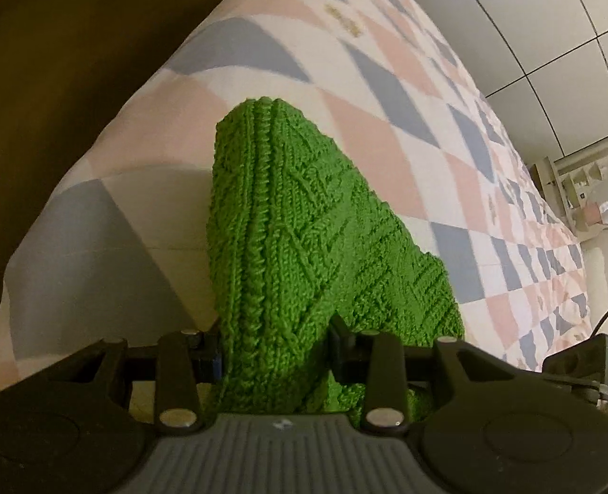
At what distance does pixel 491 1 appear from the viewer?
57.07 inches

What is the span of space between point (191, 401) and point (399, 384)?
0.045 meters

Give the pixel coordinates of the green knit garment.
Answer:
[308, 232]

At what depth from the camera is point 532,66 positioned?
169.5cm

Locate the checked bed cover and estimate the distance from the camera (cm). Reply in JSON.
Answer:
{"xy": [374, 119], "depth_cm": 40.7}

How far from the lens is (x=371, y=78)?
1.410 ft

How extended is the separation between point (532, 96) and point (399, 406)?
2586mm

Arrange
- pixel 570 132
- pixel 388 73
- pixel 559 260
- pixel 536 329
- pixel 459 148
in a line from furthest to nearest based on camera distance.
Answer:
pixel 570 132
pixel 559 260
pixel 536 329
pixel 459 148
pixel 388 73

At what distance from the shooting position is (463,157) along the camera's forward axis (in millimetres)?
578

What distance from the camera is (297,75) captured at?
0.333 m

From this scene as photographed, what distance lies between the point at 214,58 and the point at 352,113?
16.2 centimetres

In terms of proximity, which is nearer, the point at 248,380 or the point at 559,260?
the point at 248,380

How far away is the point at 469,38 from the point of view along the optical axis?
169.5 cm

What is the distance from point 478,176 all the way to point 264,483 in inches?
27.19

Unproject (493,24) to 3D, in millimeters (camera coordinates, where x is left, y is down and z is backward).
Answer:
(-1151, -1291, -1572)

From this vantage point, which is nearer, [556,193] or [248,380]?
[248,380]

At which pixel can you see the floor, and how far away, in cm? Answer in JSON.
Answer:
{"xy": [5, 119], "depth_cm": 60.7}

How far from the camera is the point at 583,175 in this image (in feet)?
6.523

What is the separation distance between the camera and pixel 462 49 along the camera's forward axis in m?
1.772

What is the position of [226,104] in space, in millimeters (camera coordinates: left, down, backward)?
(64, -119, -275)
